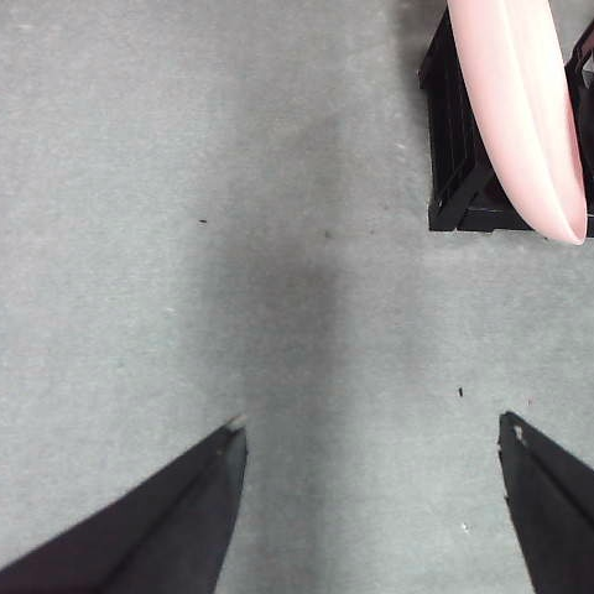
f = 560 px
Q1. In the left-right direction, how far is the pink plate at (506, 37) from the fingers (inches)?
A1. 2.0in to the right

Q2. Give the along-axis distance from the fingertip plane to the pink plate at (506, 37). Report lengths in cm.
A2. 14.2cm

